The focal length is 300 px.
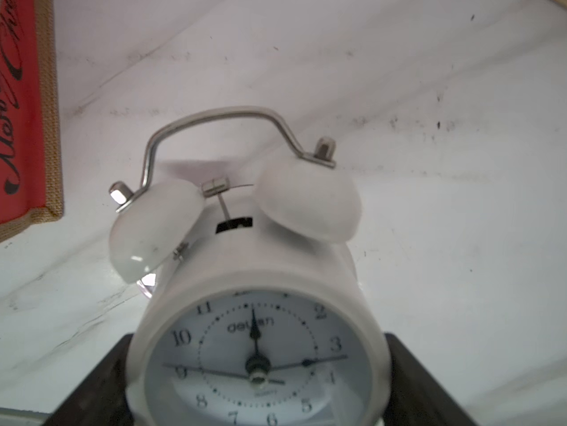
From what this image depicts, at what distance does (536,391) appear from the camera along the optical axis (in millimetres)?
274

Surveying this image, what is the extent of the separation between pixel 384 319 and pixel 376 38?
204 millimetres

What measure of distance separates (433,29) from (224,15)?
0.501 feet

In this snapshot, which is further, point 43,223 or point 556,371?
point 556,371

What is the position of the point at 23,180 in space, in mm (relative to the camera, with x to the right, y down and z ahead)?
(-195, -22, 205)

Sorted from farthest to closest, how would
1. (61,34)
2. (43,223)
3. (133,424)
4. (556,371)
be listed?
(556,371) > (43,223) > (61,34) > (133,424)

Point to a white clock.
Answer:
(245,269)

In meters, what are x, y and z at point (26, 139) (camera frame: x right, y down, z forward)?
(-0.194, -0.051, 0.204)

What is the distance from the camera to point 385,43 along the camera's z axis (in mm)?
216

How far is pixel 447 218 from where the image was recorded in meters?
0.243

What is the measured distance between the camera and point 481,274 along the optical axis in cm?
25.2

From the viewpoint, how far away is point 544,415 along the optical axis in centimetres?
27.9

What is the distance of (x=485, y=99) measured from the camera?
225mm

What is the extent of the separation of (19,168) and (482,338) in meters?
0.377

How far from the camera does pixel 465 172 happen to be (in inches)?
9.28

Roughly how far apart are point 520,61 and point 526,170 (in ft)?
0.240

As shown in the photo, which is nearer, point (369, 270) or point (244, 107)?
point (244, 107)

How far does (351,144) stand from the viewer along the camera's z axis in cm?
23.0
